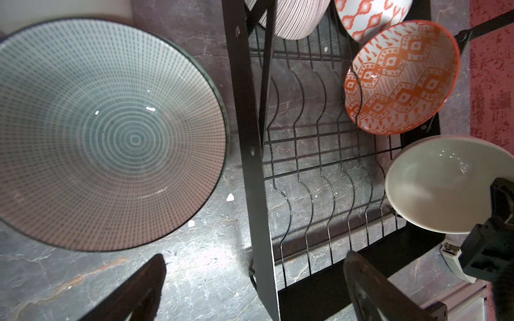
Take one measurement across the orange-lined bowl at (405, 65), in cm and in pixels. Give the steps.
Physical size: about 11.1 cm
Edges: (367, 42), (436, 112)
Size in pixels = sqrt((436 - 367)^2 + (112 - 42)^2) = 98 px
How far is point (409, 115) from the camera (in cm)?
22.0
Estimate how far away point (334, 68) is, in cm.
26.2
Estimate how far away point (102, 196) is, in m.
0.120
